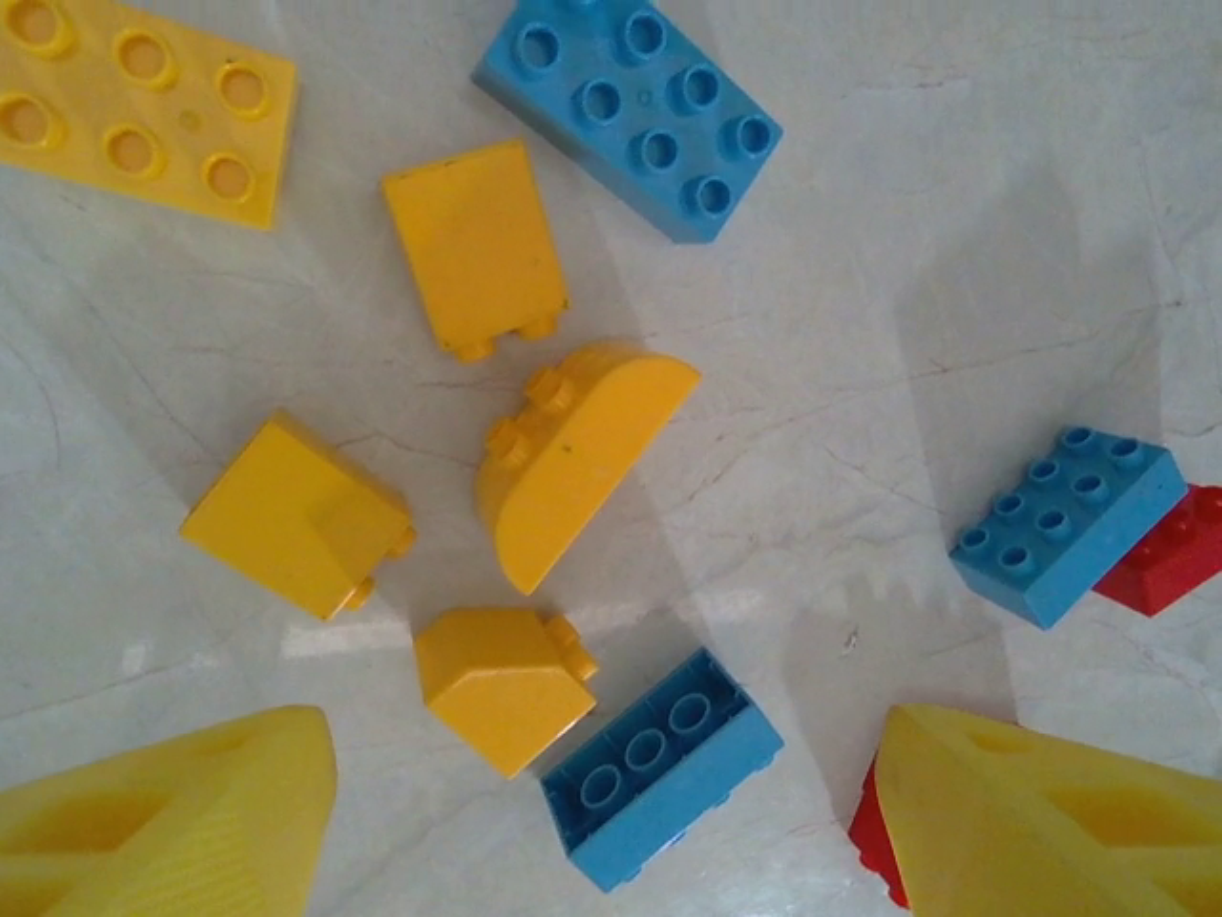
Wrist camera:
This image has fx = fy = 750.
To pass between the red brick seen at <1175, 554> and the small blue brick seen at <659, 765> without going around either, which side of the red brick seen at <1175, 554> should the fingers skim past, right or left?
left

The gripper is over the red brick seen at <1175, 554> and must go to the rounded yellow brick seen at <573, 459>. Which way across the image should it move, right or left?
left

Gust hitting the flat yellow plate seen at <134, 106> on its centre-facing side: would it move left or right in the photo?
left

